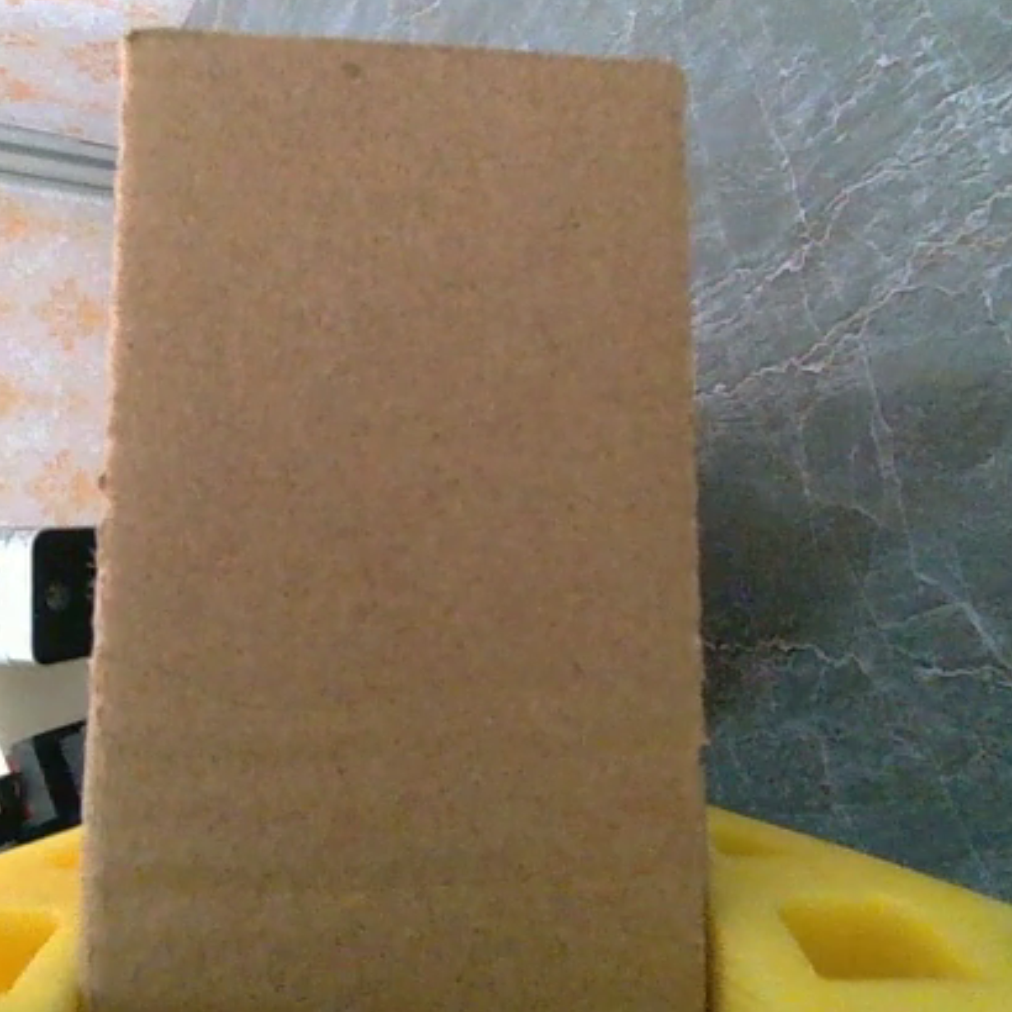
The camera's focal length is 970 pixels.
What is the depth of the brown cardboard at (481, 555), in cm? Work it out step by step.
Physical span ~ 4.2 cm
Edges: (102, 555), (694, 555)
Span in the image = 694 - 102 = 592 px
Depth = focal length * physical span / span in the image = 970 * 4.2 / 592 = 6.9 cm
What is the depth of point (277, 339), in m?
0.07
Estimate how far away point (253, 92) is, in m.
0.07
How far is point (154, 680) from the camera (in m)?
0.07
